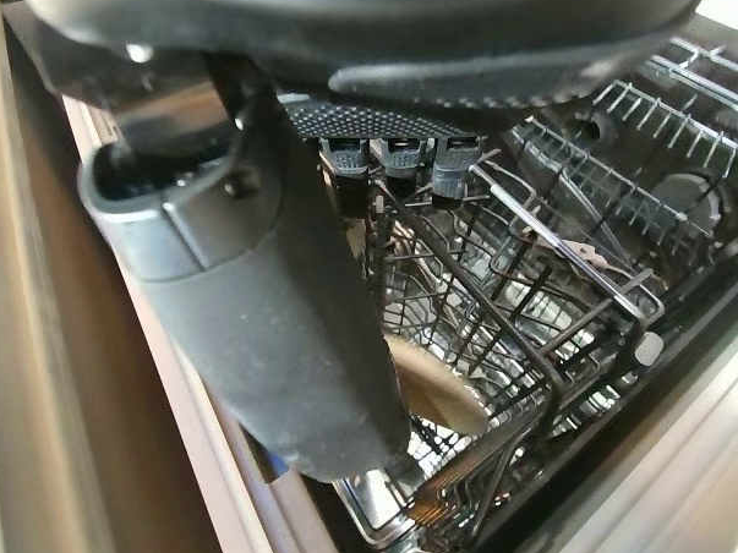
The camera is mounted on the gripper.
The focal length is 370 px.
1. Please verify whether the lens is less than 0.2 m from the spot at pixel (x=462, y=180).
Yes.
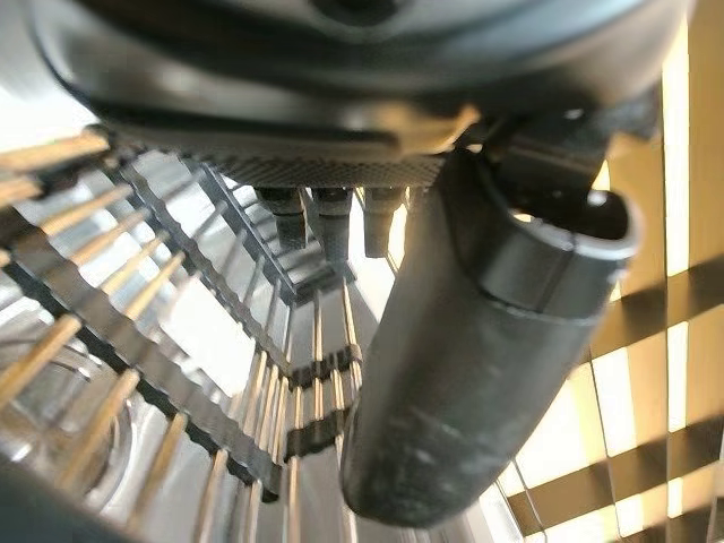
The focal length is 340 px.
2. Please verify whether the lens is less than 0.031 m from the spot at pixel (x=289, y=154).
No.
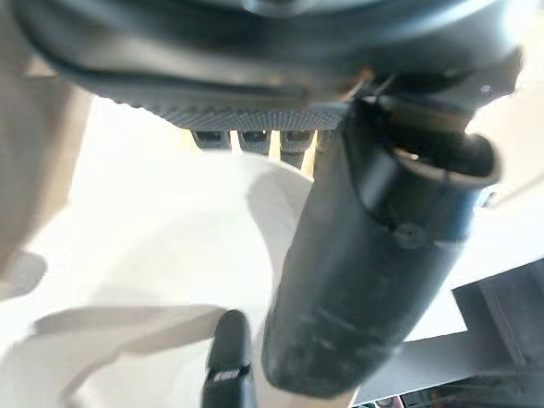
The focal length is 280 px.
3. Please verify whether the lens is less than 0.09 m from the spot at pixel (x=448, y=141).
Yes.
